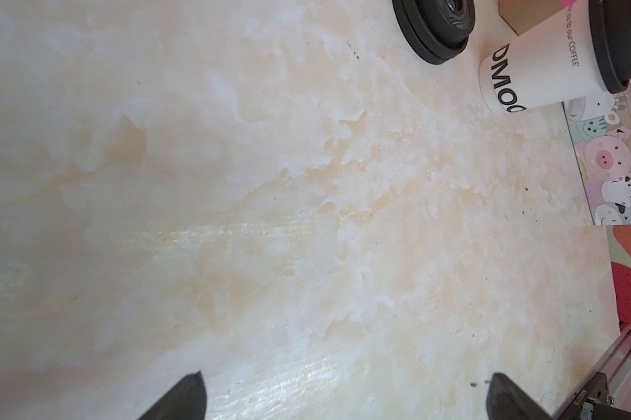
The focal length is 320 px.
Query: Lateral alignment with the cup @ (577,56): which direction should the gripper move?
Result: right
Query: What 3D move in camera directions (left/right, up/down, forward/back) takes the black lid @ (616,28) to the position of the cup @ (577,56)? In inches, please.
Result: 0.7 in to the left, then 0.5 in down, then 0.7 in forward
